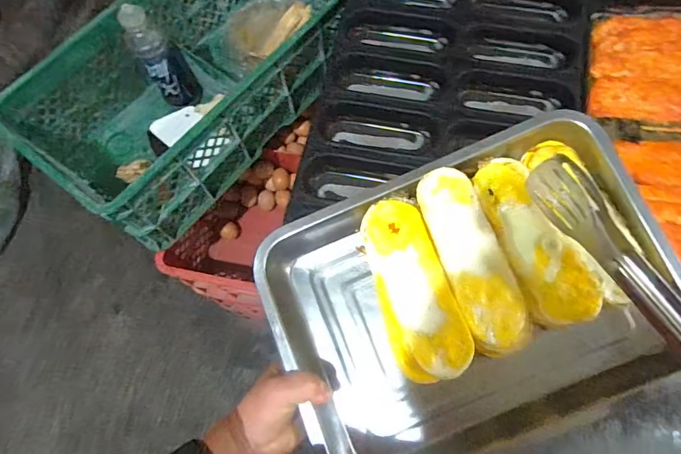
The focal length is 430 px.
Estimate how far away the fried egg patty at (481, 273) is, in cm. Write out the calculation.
Edges: (435, 169), (511, 353)
Actual size ≈ 16.9 cm
Size in the image = sqrt((511 - 435)^2 + (353 - 169)^2) = 199 px
Distance from the camera = focal length * actual size / size in the image = 430 * 16.9 / 199 = 36.5 cm
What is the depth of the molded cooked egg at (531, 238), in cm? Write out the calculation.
Edges: (501, 158), (578, 323)
Actual size ≈ 15.8 cm
Size in the image = sqrt((578 - 501)^2 + (323 - 158)^2) = 182 px
Distance from the camera = focal length * actual size / size in the image = 430 * 15.8 / 182 = 37.3 cm
